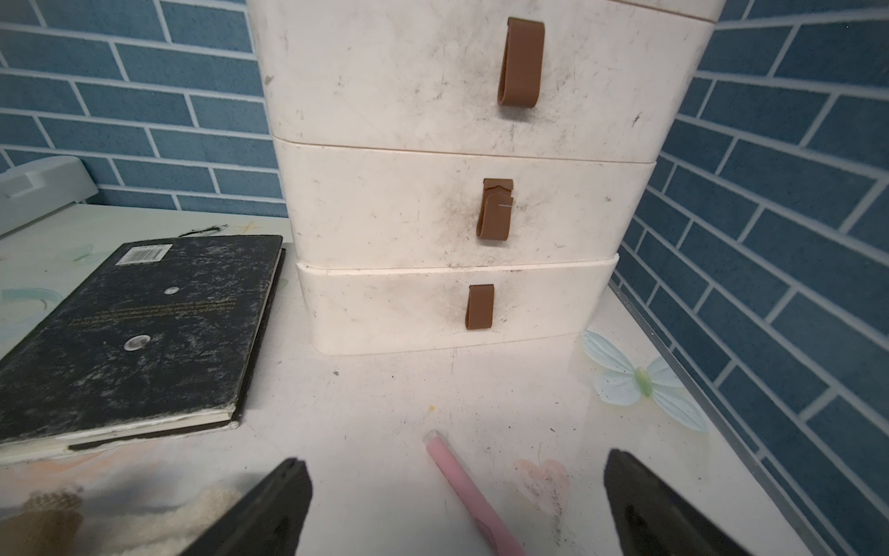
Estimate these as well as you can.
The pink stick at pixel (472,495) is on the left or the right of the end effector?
right
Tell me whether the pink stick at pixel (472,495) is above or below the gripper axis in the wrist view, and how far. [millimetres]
down by 99
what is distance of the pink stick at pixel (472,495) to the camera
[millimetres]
187
